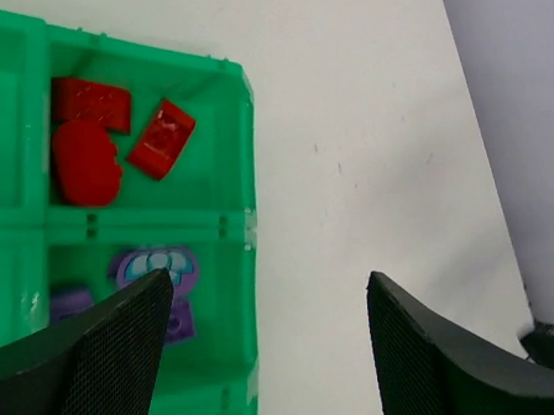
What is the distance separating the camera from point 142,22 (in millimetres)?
394

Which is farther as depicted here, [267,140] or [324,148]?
[324,148]

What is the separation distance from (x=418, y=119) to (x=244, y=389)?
389 mm

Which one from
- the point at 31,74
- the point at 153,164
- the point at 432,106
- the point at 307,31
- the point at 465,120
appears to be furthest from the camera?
the point at 465,120

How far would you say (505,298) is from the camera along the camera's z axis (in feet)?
2.188

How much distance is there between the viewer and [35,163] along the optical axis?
268 mm

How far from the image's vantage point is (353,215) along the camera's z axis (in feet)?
1.681

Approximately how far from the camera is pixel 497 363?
0.258ft

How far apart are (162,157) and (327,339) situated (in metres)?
0.247

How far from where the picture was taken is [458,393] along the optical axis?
0.070m

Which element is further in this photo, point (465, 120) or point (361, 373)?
point (465, 120)

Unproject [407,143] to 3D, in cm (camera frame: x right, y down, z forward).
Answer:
(15.3, -7.5, 56.7)

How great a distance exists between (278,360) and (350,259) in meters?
0.129

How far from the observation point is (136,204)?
37.9 centimetres

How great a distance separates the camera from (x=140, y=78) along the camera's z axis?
352 millimetres

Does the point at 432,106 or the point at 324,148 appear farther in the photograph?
the point at 432,106

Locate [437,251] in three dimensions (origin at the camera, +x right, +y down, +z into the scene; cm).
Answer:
(19.7, 5.4, 58.8)

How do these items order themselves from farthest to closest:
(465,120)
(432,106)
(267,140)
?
(465,120)
(432,106)
(267,140)

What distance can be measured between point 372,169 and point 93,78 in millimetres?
304

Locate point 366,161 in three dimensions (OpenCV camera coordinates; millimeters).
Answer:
(98, -50, 527)

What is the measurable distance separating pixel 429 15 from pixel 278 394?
482mm

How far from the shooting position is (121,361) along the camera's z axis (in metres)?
0.107

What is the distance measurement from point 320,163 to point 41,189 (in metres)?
0.284
